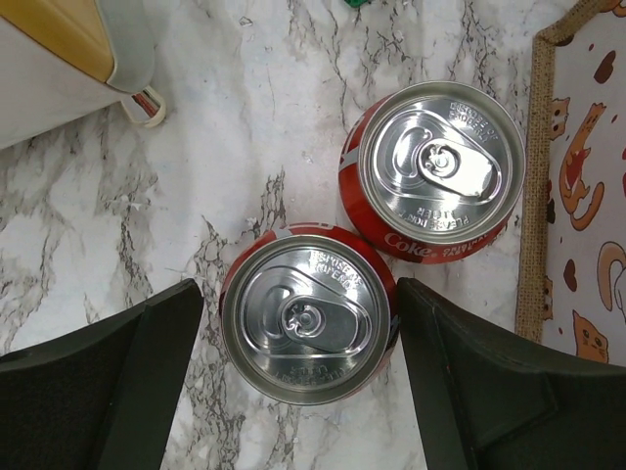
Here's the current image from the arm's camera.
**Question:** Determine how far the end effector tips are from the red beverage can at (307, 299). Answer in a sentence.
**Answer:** The distance separating the red beverage can at (307, 299) from the fingertips is 28 mm.

